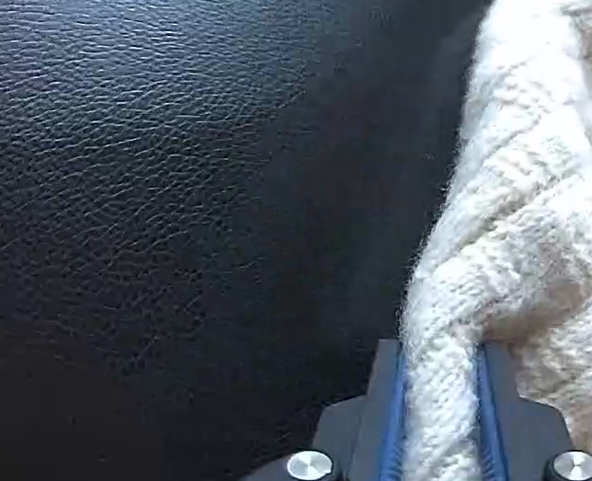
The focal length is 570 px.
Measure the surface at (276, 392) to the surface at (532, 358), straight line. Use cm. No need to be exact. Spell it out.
Six centimetres.
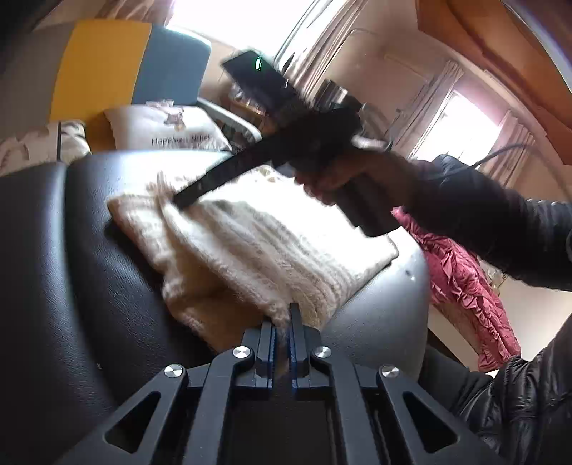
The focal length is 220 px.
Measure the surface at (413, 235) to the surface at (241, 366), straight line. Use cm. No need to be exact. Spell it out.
One hundred nineteen centimetres.
